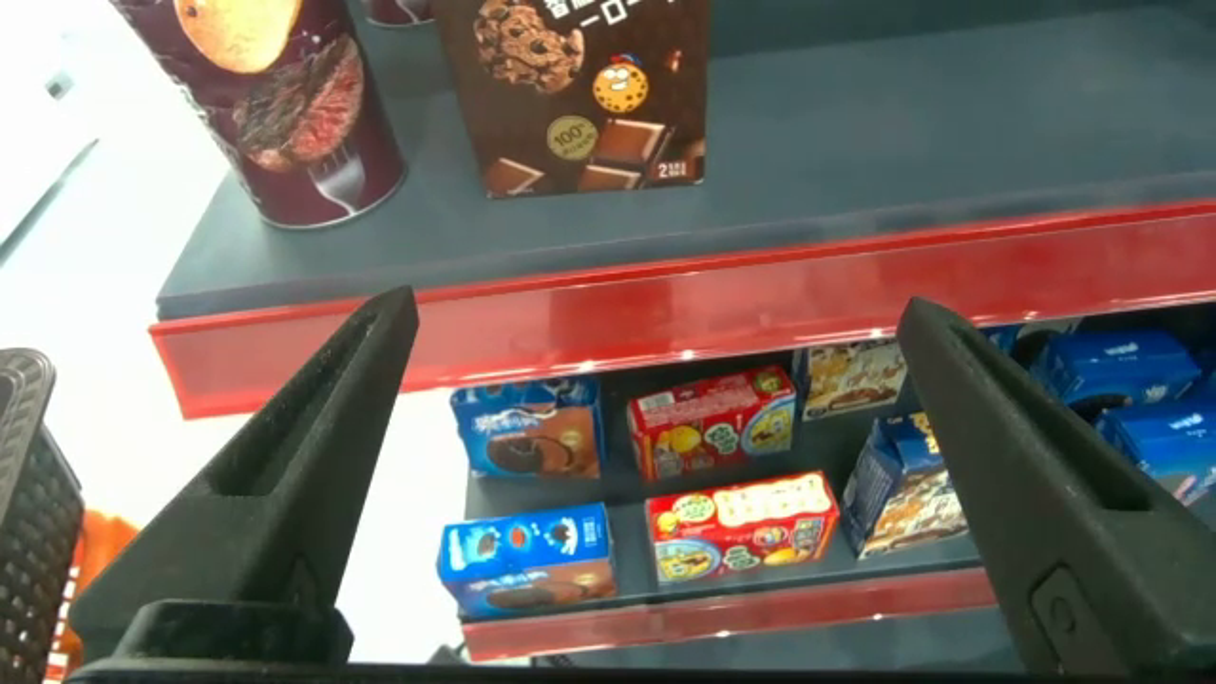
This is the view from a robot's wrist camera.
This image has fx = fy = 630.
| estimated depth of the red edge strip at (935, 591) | 52.1 cm |
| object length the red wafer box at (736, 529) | 14.2 cm |
